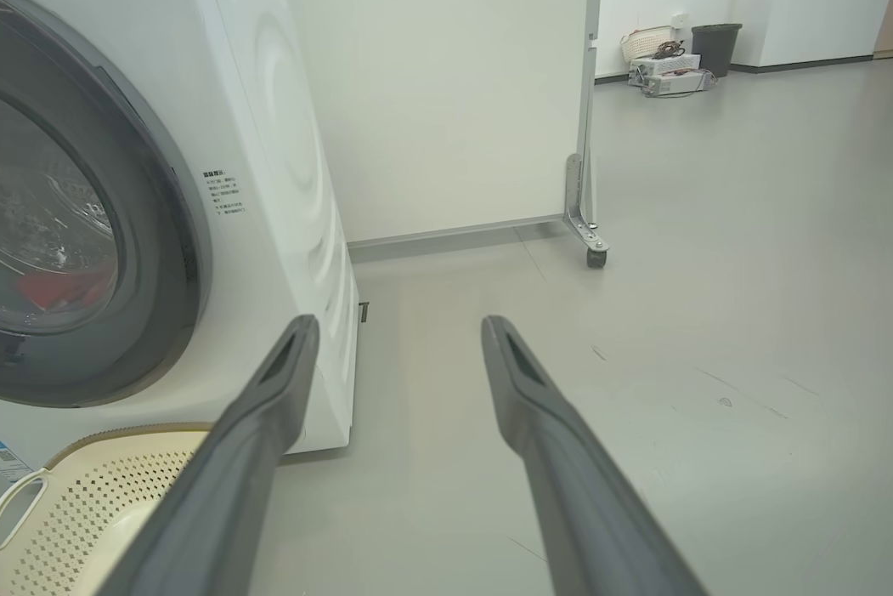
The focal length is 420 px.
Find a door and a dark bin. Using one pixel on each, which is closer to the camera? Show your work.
Door: at (172, 239), depth: about 42.1 cm
Dark bin: at (716, 48), depth: about 236.9 cm
Comparison: 42.1 < 236.9
Answer: door
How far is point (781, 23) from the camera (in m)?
2.284
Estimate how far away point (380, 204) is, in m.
1.103
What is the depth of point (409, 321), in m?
0.989
